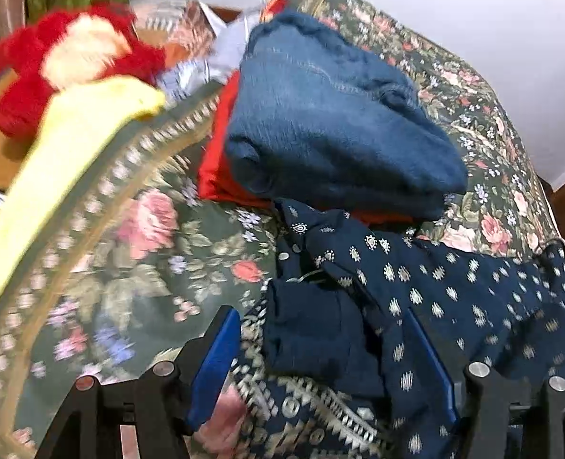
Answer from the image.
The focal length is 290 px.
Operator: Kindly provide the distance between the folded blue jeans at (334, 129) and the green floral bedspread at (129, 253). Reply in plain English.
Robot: The folded blue jeans at (334, 129) and the green floral bedspread at (129, 253) sit about 7.0 inches from each other.
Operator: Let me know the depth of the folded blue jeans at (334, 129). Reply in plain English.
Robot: The distance from the camera to the folded blue jeans at (334, 129) is 8.6 inches.
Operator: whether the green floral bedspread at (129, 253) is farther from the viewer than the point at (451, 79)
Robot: No
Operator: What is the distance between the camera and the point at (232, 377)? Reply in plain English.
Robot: The picture puts the point at (232, 377) at a depth of 6.6 inches.
